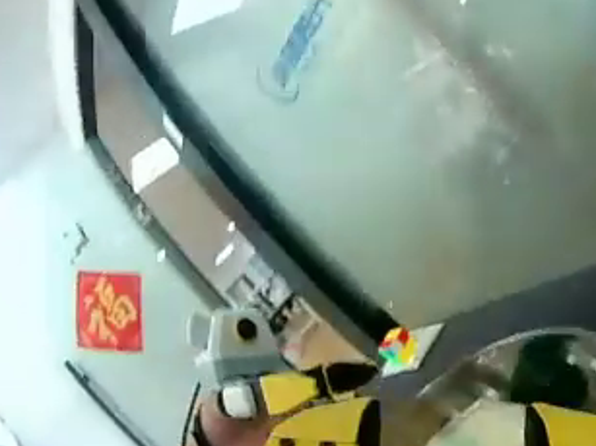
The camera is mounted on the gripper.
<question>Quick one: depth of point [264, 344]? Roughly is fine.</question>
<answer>Approx. 0.40 m.</answer>
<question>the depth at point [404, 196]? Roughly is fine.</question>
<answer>Approx. 0.65 m.</answer>
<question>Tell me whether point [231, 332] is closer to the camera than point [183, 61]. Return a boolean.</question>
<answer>True</answer>
